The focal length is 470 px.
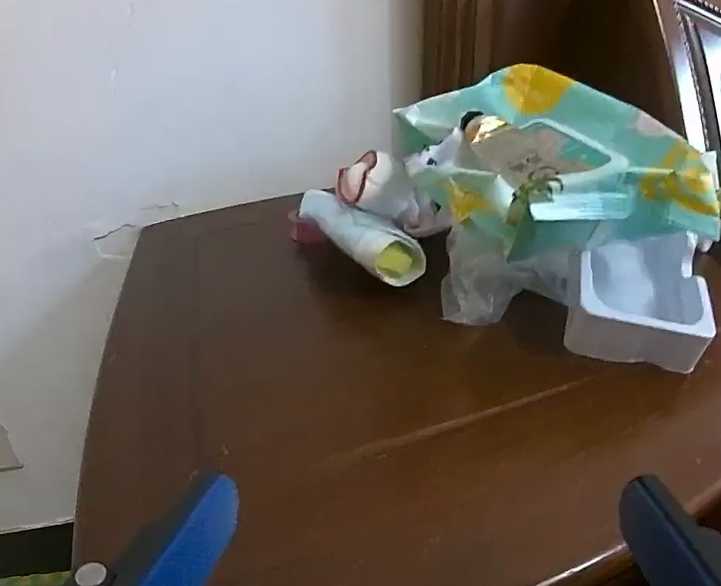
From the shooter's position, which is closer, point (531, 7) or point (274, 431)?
point (274, 431)

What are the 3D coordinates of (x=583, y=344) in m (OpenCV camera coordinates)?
(0.110, 0.024, 0.210)

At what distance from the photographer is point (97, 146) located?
1.255ft

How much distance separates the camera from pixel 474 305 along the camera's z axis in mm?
241

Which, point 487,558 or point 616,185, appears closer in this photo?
point 487,558

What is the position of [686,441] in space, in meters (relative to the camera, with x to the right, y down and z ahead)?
(0.141, 0.063, 0.159)

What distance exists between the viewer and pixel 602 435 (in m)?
0.168

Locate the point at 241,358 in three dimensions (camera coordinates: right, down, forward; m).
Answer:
(-0.061, 0.032, 0.229)

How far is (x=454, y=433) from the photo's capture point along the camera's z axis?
178 millimetres

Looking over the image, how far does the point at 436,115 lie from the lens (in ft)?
1.018

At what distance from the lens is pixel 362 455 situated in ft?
0.564

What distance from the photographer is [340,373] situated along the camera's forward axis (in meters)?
0.215

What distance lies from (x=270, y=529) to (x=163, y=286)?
8.13 inches

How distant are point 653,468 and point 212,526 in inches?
6.43

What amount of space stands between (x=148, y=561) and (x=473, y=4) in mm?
476

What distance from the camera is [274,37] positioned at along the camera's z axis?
15.37 inches

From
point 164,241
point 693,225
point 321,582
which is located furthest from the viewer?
point 164,241

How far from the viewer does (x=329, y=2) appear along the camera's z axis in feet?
1.270

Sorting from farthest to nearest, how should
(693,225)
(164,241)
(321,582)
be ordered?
(164,241), (693,225), (321,582)

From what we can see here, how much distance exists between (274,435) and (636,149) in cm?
24.4

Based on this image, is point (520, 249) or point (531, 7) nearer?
point (520, 249)

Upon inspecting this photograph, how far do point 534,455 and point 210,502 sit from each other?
12.5 cm

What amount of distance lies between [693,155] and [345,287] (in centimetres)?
21.4
